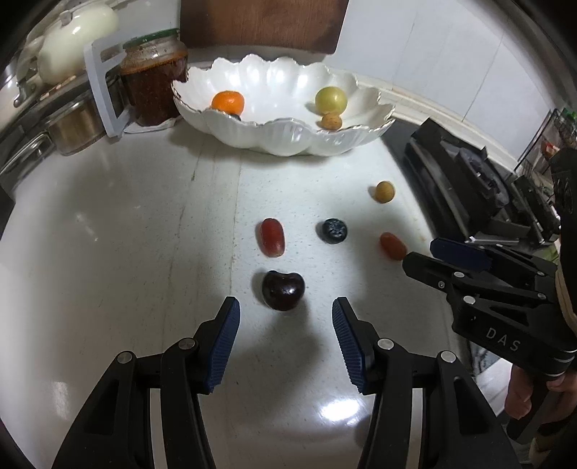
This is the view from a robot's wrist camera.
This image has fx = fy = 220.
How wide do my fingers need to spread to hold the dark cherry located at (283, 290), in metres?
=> Roughly 0.027 m.
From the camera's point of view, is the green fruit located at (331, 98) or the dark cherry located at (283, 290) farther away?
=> Farther: the green fruit
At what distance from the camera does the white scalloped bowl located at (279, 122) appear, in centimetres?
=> 15.0 cm.
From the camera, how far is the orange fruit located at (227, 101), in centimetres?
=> Approximately 23.0 cm.
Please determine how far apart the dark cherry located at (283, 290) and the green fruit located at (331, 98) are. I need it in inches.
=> It comes to 10.6 in.
